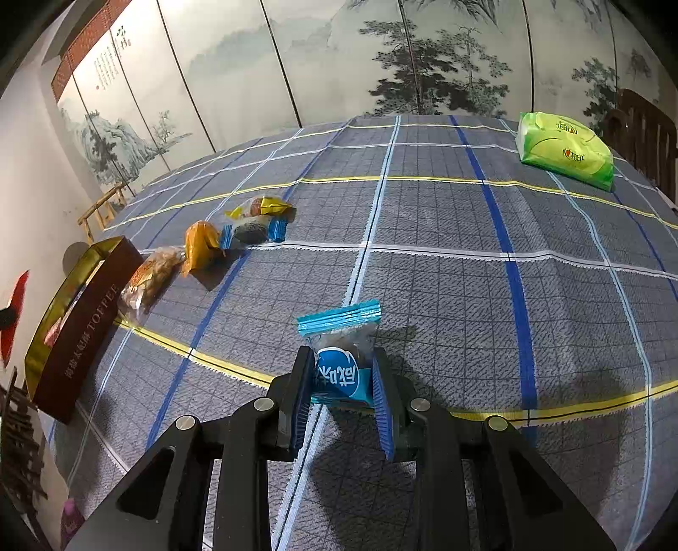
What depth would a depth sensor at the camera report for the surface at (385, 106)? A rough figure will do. 798 mm
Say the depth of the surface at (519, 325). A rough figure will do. 120 mm
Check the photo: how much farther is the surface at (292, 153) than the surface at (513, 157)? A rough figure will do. 128 mm
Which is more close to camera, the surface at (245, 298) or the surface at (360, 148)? the surface at (245, 298)
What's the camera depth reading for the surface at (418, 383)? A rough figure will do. 116 mm
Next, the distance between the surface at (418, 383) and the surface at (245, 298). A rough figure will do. 130 mm
